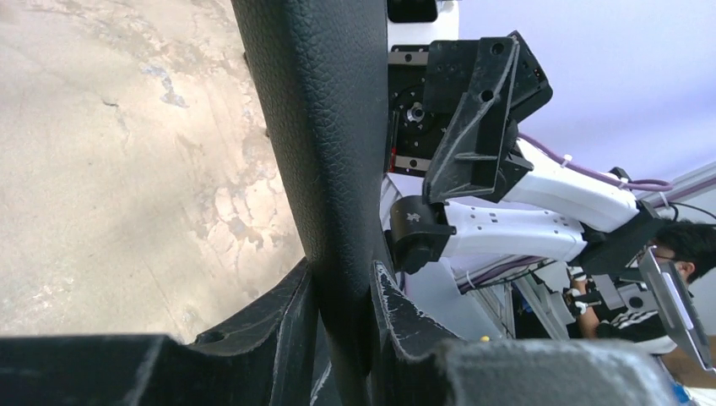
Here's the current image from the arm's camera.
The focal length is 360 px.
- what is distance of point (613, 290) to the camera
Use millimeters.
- 732 mm
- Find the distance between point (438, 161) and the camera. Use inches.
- 8.0 in
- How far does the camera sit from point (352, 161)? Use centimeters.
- 9.0 cm
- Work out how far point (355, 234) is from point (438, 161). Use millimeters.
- 118 mm
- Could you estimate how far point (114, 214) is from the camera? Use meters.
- 0.301 m
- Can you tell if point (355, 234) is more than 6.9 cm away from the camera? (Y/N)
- Y
